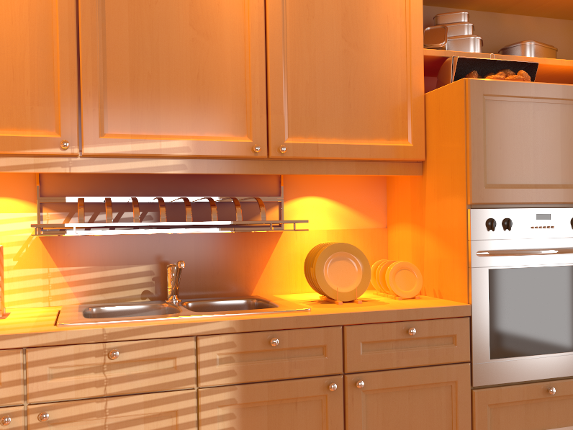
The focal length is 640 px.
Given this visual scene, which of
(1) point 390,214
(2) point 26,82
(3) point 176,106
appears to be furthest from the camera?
(1) point 390,214

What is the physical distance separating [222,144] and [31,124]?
0.59m

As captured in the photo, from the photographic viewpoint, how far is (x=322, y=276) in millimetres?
2171

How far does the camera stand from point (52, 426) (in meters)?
1.68

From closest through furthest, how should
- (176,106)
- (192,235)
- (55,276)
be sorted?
1. (176,106)
2. (55,276)
3. (192,235)

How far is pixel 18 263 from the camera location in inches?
87.2

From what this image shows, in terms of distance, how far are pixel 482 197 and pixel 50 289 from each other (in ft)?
4.97

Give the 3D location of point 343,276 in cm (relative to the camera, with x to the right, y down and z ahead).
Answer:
(20, 21, 220)

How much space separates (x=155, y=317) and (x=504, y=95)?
1.33m

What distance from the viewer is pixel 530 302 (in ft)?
7.04

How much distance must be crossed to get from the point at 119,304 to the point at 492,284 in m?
1.26

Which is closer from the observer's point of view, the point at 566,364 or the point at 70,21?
the point at 70,21

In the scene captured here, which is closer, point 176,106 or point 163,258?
point 176,106

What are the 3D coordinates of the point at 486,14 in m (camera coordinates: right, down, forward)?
(0.88, -0.88, 2.81)

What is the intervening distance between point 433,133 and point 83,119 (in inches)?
46.9

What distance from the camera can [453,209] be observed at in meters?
2.16

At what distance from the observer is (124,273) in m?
2.32

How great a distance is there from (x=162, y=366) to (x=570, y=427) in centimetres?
143

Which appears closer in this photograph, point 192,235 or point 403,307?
point 403,307

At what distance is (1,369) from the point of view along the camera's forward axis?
1644mm

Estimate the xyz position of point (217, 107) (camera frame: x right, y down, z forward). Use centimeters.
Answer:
(-23, -35, 211)

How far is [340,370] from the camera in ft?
6.31

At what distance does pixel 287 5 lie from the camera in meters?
2.20
